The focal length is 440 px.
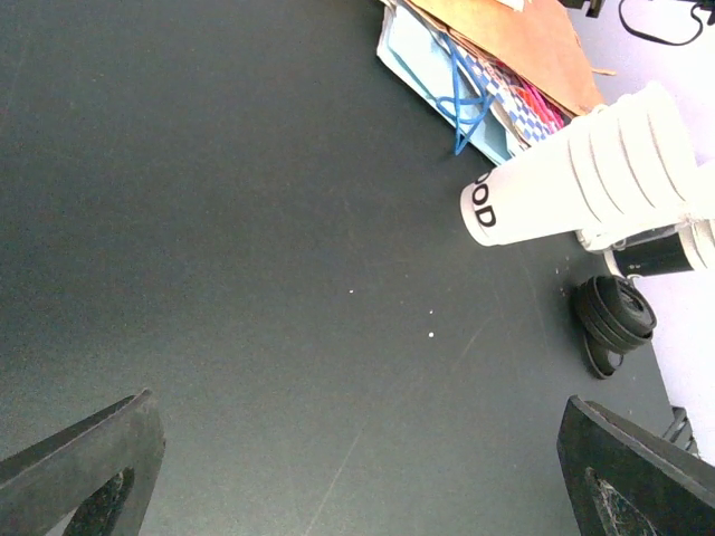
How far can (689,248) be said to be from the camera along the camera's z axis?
53.3 centimetres

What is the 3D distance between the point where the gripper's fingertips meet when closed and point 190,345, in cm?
14.2

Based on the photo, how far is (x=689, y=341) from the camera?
2.197 ft

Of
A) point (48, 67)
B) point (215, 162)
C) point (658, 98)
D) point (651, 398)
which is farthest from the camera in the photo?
point (651, 398)

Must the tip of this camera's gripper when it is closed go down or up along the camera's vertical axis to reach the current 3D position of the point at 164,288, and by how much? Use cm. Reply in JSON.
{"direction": "up", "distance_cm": 2.5}

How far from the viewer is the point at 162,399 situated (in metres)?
0.20

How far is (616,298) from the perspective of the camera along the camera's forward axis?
0.46m

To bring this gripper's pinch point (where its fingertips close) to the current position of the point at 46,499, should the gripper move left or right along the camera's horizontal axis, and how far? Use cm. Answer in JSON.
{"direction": "left", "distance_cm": 4.6}

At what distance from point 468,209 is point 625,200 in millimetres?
124

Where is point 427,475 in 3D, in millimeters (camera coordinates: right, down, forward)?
(46, 136, 292)

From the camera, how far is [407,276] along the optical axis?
327mm

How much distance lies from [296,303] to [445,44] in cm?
28.4

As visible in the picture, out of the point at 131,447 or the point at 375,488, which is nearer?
the point at 131,447

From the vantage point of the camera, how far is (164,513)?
18.7 cm

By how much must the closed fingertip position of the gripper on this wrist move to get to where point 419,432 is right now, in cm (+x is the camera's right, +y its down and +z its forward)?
(4.0, 7.6, 20.1)

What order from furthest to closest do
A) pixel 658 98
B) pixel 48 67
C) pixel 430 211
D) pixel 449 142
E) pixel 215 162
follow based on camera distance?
pixel 449 142 → pixel 430 211 → pixel 658 98 → pixel 215 162 → pixel 48 67

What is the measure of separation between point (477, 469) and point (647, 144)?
253 millimetres

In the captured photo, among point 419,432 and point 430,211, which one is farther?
point 430,211

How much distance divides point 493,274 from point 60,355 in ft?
1.11

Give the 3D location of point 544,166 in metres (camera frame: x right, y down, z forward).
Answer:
(0.140, -0.079, 0.330)

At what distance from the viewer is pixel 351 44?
0.35 meters

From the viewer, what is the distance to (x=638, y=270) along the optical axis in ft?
1.94

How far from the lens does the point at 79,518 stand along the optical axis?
0.08 m

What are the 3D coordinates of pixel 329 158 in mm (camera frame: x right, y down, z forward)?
(-21, -78, 303)

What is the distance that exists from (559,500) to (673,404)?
44.7 cm

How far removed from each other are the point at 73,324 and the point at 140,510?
0.12 m

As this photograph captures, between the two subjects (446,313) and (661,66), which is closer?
(446,313)
